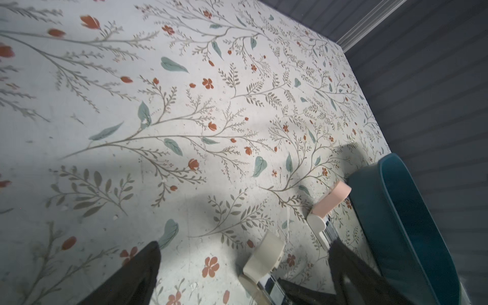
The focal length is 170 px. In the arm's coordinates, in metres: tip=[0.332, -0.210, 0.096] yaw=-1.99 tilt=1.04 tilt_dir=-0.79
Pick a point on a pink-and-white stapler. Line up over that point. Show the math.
Pink-and-white stapler: at (332, 201)
Spot straight below the gripper: (195, 249)
Offset right in the picture ≈ 0.146 m
Offset up in the picture ≈ 0.046 m
Picture right, in the arm's axes = (cos(yaw), sin(yaw)) = (cos(-1.99), sin(-1.99)) = (-0.407, -0.913)
Picture up, in the arm's axes = (-sin(yaw), cos(yaw)) = (0.913, -0.407)
Move = offset right · picture right + offset up · picture up = 0.146 · (-0.407, -0.913) + 0.046 · (0.913, -0.407) = (-0.017, -0.152) m
New position = tip + move = (0.332, -0.210) + (-0.017, -0.152) = (0.315, -0.362) m
Length of the move = √((-0.017)² + (-0.152)²) = 0.153 m
Lined up already (within 0.02 m)? 0.153 ≥ 0.02, so no
